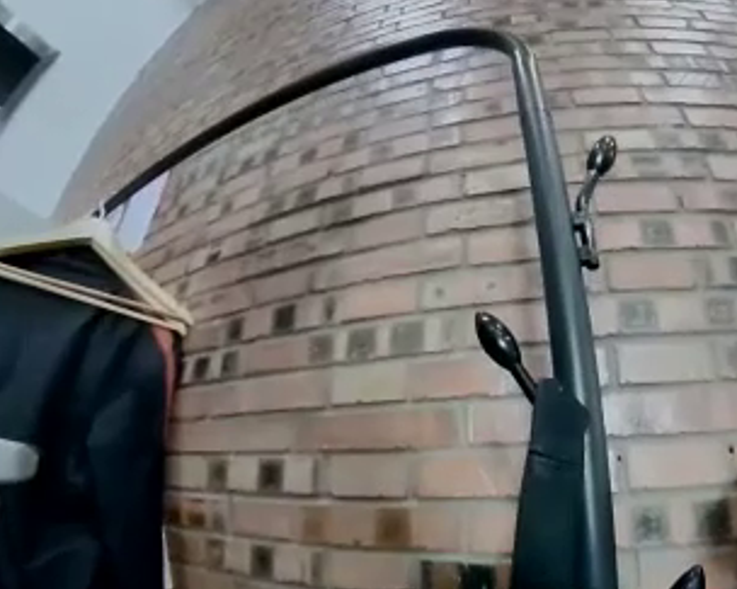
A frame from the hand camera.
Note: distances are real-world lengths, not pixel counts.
> Say how far pixel (335,275) is from pixel (423,432). No need to be exact.
Around 29cm
> Say how far pixel (641,95) is from pixel (389,180). No need to be exact.
Around 47cm
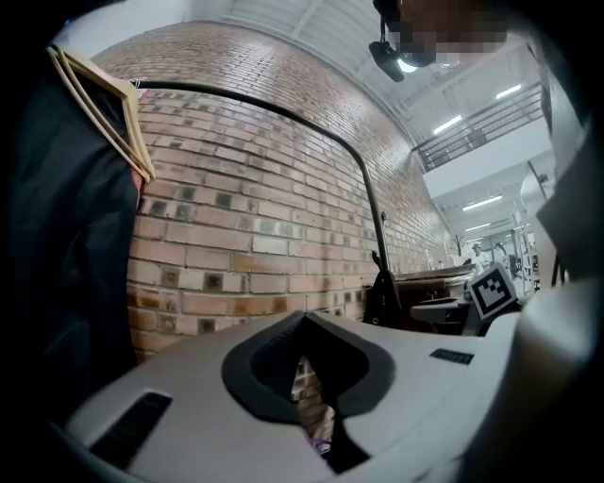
> Say how far pixel (375,143) is from pixel (295,286). No need to be exact.
Around 161cm
> Say how far pixel (401,228) is from pixel (360,271). No need to be exact.
Around 70cm
